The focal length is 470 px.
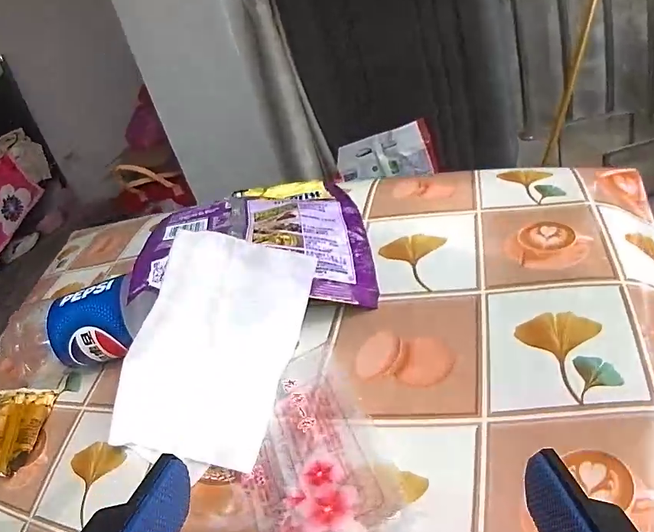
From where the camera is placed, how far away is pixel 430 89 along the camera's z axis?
972 millimetres

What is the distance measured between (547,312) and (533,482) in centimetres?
19.2

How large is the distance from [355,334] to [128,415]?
154mm

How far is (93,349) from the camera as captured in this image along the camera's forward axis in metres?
0.319

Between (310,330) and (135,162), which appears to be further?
(135,162)

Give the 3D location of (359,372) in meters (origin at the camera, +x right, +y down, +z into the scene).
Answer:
(0.019, 0.062, 0.271)

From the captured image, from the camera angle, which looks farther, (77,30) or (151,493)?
(77,30)

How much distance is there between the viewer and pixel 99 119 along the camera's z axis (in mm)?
1962

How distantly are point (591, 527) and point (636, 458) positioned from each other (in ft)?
0.491

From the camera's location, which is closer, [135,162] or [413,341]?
[413,341]

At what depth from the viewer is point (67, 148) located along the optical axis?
2116mm

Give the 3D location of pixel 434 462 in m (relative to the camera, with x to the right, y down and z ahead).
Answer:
(0.052, 0.094, 0.209)

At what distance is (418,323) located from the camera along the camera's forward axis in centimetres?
29.0

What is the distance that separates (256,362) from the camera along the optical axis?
0.281m

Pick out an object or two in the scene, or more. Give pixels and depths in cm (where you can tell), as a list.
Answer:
- white tissue [219,347]: 28.4 cm
- purple snack bag [297,239]
- small yellow packet [17,431]: 29.6 cm
- small carton [387,151]: 99.4 cm
- tiled ginkgo-leaf cloth [564,261]: 29.6 cm
- dark upright panel [387,33]: 92.3 cm

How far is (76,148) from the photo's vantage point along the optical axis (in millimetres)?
2104

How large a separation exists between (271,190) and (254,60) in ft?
2.364

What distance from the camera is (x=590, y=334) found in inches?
9.46
